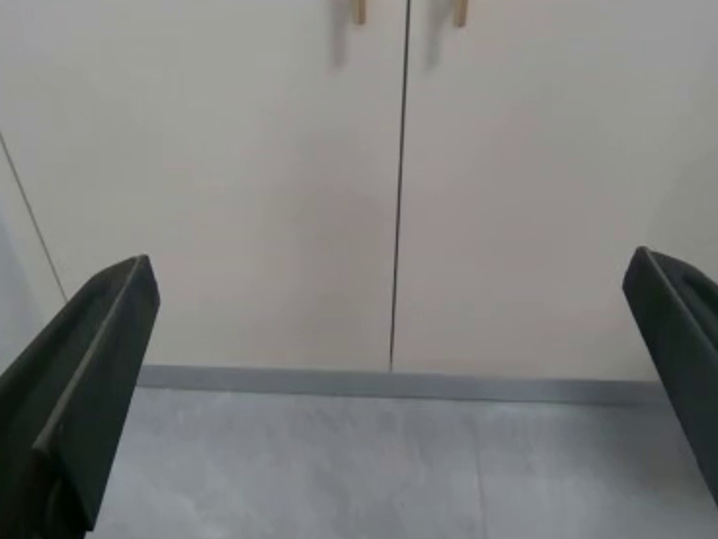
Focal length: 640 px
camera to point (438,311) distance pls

80.4 cm, roughly.

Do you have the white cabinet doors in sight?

yes

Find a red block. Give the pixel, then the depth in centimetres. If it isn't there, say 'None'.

None

